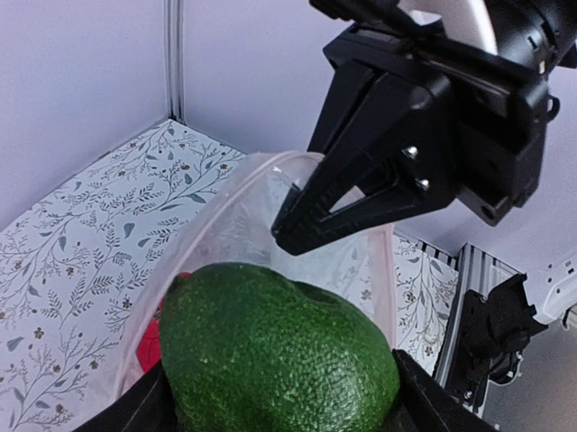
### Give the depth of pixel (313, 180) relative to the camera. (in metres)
0.113 m or so.

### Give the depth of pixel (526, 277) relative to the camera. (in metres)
0.291 m or so.

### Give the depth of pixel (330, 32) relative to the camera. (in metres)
0.442 m or so.

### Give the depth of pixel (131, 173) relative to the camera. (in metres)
0.532 m or so.

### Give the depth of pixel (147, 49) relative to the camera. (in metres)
0.538 m or so.

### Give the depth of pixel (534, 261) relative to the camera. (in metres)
0.489 m or so.

